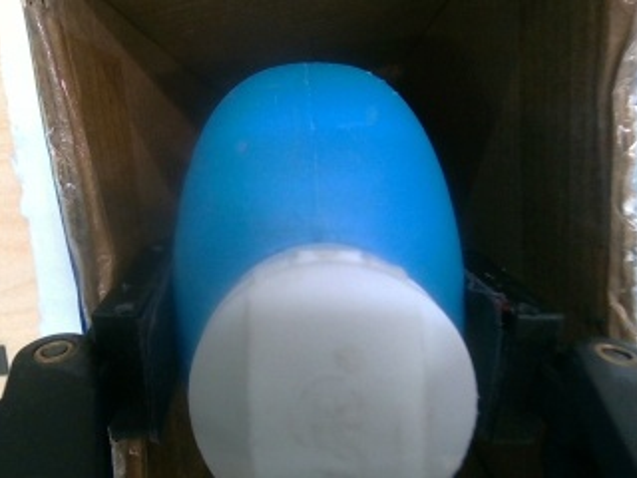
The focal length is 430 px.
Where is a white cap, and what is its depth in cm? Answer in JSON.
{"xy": [335, 387], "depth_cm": 5.5}
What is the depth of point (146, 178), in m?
0.096
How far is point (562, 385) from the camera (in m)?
0.063
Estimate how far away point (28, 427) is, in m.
0.054
